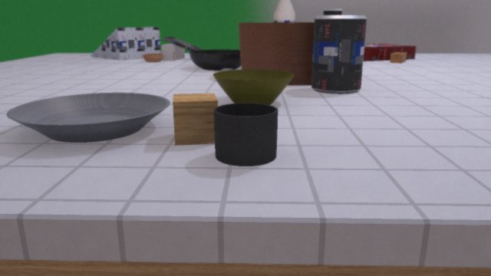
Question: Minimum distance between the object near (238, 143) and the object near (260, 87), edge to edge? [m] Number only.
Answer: 0.13

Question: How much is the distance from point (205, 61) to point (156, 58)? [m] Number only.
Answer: 0.24

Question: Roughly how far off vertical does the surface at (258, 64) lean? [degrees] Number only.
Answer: 4

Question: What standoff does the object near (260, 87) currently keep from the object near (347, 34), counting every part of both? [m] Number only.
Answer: 0.07

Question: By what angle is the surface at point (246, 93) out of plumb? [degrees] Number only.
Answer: 37

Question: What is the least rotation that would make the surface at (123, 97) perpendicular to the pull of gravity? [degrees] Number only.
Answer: 37

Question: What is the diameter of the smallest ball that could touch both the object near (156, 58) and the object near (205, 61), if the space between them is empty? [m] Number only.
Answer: 0.15

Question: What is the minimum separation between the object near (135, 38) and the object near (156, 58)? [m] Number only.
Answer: 0.07

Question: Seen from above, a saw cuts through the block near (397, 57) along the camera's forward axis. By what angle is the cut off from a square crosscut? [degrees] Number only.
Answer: 59

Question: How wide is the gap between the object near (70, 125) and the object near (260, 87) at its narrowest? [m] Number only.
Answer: 0.08

